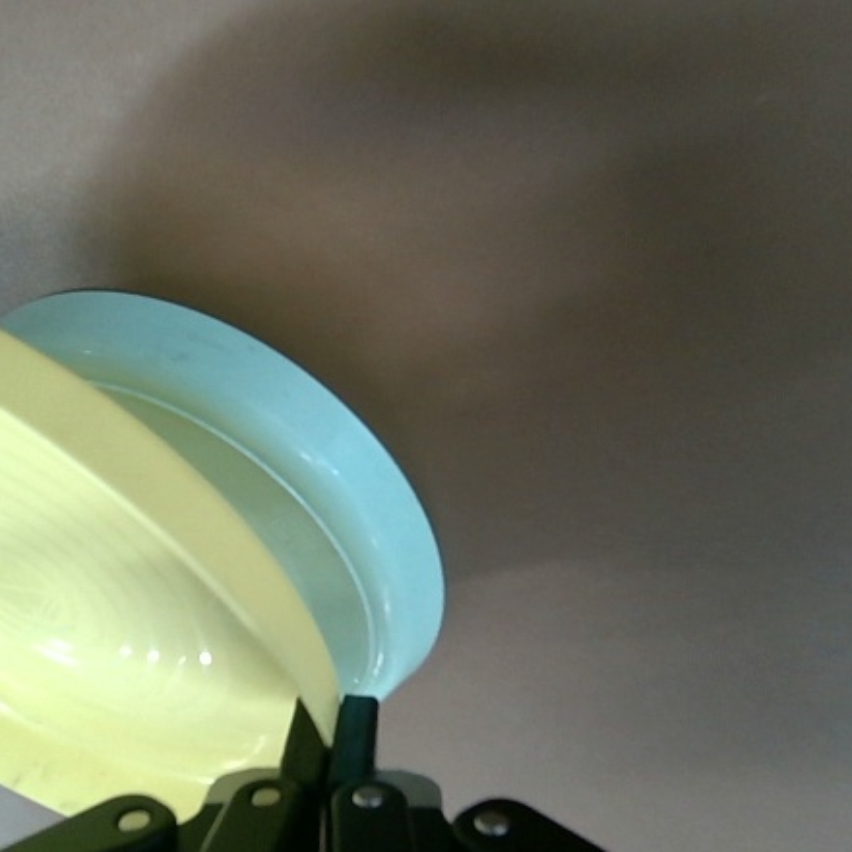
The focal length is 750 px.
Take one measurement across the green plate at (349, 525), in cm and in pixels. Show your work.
Real size ≈ 13.9 cm
Edges: (106, 293), (433, 642)
Size in pixels = √((433 - 106)² + (642 - 293)²) = 478 px
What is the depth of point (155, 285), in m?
0.20
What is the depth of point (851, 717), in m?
0.21
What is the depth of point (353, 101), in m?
0.15
